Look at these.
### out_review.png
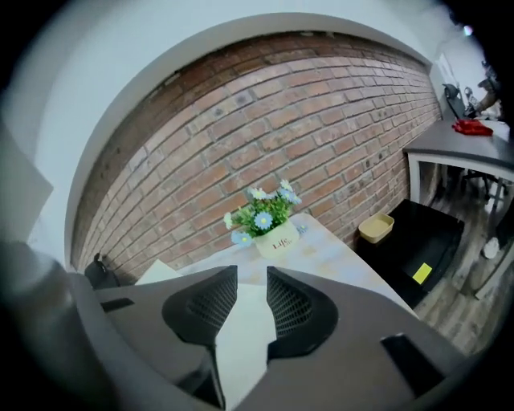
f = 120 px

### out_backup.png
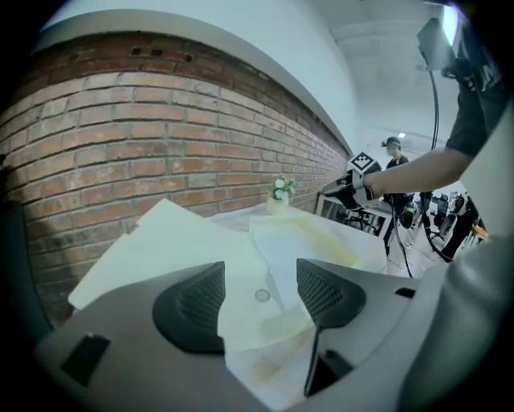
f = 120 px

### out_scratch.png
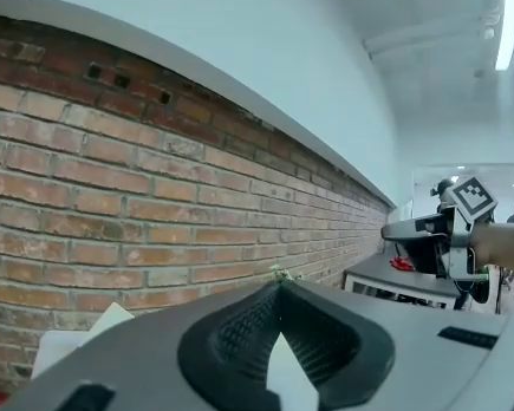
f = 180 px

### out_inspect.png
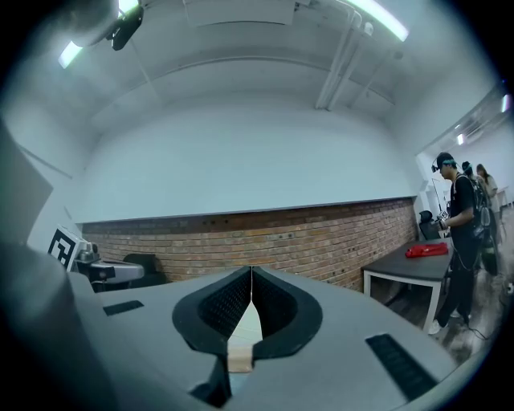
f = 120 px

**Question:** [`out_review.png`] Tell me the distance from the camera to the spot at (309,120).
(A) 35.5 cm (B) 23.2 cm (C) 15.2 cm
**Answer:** A

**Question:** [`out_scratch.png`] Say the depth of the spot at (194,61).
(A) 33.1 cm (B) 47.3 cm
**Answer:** A

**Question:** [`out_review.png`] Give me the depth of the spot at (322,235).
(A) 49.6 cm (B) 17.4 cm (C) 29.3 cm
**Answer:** C

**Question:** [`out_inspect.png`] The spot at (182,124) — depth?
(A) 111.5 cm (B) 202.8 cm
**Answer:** A

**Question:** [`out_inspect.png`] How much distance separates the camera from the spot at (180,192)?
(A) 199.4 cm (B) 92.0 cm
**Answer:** B

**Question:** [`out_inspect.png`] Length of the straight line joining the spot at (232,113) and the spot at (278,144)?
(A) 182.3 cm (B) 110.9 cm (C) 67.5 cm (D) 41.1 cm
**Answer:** C

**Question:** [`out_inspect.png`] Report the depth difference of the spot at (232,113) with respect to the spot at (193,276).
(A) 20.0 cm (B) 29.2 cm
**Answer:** B

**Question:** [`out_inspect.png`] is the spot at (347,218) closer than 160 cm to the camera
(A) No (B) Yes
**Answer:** B

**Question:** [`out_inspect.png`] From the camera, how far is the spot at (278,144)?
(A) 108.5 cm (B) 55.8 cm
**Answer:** A

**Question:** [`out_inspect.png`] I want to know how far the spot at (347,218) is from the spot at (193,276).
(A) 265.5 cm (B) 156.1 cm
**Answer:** B

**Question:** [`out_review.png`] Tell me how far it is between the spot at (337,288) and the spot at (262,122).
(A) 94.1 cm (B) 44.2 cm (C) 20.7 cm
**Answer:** B

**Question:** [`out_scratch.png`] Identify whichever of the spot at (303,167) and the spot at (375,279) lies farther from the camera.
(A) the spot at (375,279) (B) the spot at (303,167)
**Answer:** A

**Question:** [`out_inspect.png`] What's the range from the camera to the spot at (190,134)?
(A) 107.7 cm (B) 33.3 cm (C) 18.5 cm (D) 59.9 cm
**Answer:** A

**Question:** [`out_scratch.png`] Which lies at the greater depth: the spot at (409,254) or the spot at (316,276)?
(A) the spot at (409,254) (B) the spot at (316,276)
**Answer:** B

